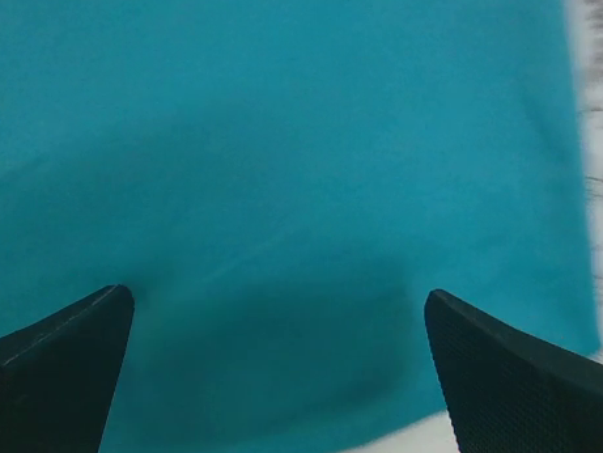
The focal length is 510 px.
Q: Give the depth of point (328, 142) relative to the camera.
A: 15.9 centimeters
Q: Is point (105, 45) out past 30 centimeters from the camera?
A: no
Q: distance camera point (467, 426)
A: 11.7 centimeters
